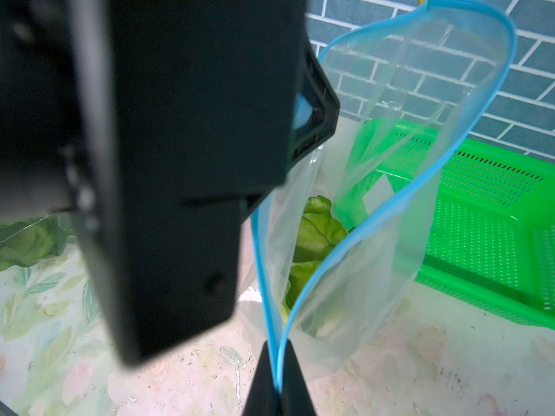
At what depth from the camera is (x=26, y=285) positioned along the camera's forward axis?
355 millimetres

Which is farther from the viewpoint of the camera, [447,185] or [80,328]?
[447,185]

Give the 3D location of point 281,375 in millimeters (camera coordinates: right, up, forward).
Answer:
(1, -49, 72)

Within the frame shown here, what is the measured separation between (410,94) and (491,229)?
11.42 inches

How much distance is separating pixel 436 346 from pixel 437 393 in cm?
5.6

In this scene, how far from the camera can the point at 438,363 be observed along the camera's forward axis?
0.332 metres

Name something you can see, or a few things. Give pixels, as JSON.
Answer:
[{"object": "chinese cabbage", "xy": [317, 234]}]

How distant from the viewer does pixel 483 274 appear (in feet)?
1.308

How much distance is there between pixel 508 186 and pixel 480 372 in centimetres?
29.3

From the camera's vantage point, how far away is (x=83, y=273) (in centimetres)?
36.9

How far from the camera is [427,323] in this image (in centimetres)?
35.9

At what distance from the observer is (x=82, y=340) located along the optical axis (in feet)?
1.058

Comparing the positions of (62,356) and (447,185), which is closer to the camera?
(62,356)

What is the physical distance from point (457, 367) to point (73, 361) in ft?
1.764

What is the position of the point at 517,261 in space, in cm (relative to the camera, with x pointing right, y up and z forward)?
(41.8, -8.8, 41.6)

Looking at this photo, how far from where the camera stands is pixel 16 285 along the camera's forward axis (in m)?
0.355

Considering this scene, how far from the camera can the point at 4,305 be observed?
34.0cm

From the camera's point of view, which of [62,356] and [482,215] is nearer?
[62,356]
